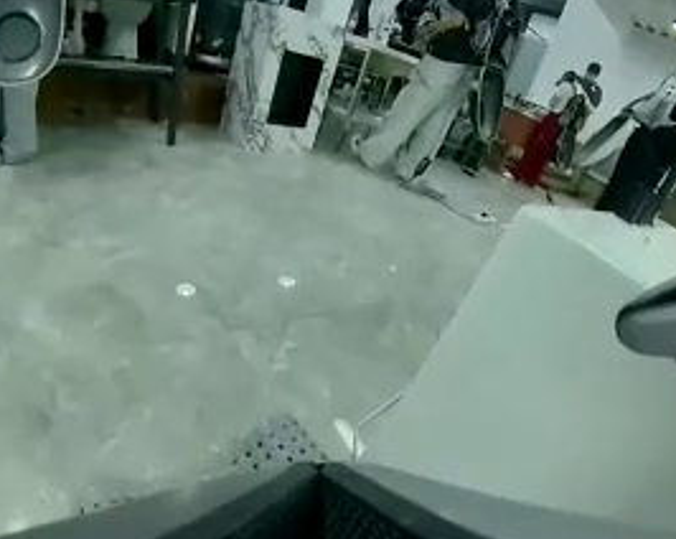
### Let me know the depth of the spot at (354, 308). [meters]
1.129

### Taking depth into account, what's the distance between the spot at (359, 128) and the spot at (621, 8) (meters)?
4.281

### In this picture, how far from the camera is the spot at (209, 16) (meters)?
2.117

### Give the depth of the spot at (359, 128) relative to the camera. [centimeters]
265.2

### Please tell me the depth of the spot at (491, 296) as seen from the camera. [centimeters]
47.2

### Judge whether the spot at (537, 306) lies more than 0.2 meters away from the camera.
Yep.

